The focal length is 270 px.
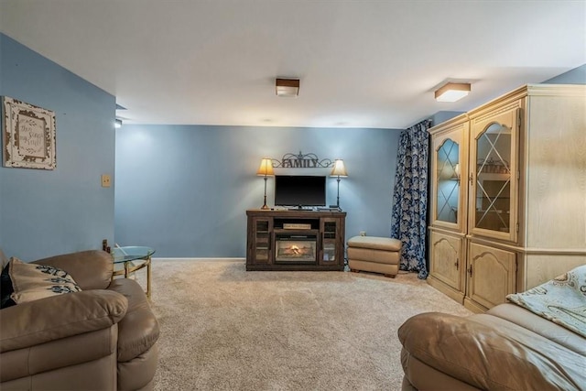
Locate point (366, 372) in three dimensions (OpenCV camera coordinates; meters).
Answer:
(0.48, 1.15, 1.75)

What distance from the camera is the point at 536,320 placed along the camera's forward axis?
5.07ft

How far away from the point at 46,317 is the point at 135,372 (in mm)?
501

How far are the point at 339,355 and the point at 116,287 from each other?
169 cm

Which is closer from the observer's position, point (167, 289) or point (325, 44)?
point (325, 44)

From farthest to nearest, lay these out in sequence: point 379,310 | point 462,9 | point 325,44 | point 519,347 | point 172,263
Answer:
1. point 172,263
2. point 379,310
3. point 325,44
4. point 462,9
5. point 519,347

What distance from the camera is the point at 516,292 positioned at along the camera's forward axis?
219 cm

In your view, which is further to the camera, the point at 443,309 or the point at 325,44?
the point at 443,309

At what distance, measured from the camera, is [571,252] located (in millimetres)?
2098

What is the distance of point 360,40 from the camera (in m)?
1.91

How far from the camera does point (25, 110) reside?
6.59ft

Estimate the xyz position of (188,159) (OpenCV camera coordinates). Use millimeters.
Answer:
(-1786, -609, 4582)

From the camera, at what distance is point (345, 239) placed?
460 cm

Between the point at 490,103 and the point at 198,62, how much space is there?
2.64 m

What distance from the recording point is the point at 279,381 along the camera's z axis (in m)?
1.65

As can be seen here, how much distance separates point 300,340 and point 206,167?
3.34m

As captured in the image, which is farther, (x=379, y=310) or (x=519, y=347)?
(x=379, y=310)

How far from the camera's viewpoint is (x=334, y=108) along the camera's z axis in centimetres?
352

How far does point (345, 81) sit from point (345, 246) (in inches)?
109

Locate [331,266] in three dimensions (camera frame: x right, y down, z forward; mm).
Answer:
(590, 1083, 4078)

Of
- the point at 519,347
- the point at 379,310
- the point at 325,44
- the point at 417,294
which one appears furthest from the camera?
the point at 417,294

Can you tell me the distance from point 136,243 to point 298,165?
302 centimetres

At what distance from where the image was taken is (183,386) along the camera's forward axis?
5.25ft
